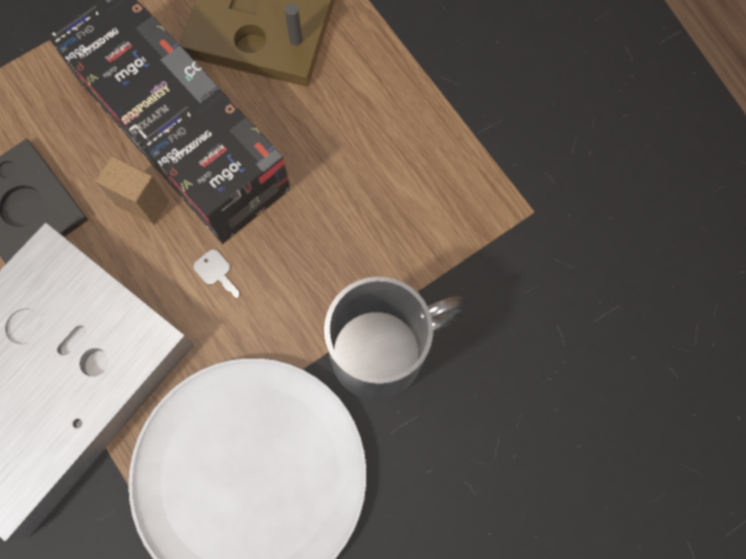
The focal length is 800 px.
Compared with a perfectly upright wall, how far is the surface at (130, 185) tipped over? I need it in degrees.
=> 90 degrees
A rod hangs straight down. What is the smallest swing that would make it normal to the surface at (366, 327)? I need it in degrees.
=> 0 degrees
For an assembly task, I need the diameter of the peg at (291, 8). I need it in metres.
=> 0.012 m
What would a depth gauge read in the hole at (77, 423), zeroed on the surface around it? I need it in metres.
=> 0.010 m
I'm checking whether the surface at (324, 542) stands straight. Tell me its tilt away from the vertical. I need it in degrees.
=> 66 degrees
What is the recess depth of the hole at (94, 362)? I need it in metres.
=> 0.015 m
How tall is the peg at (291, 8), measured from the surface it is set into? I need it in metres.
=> 0.048 m
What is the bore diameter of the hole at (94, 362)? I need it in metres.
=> 0.023 m
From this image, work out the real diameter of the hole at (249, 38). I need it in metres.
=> 0.029 m
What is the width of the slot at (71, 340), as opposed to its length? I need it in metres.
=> 0.011 m
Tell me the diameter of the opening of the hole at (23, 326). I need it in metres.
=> 0.029 m
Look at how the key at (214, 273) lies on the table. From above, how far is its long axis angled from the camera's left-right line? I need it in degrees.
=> 48 degrees
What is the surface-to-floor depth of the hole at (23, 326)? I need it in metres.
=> 0.004 m
